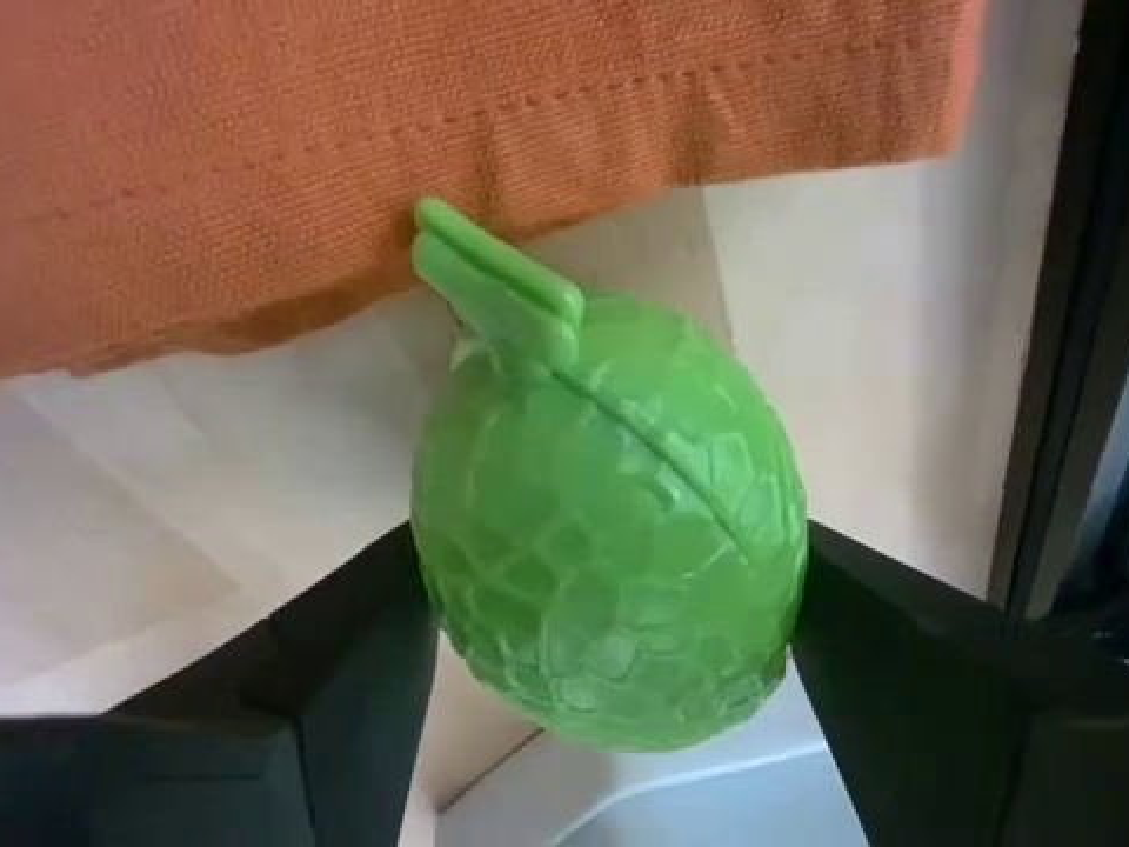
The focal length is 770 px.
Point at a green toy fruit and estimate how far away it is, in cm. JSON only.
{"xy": [608, 542], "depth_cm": 7.5}
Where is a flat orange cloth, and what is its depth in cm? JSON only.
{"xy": [278, 142], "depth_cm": 6.8}
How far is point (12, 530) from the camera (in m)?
0.11
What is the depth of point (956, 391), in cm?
14.4
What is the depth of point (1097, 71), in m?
0.10
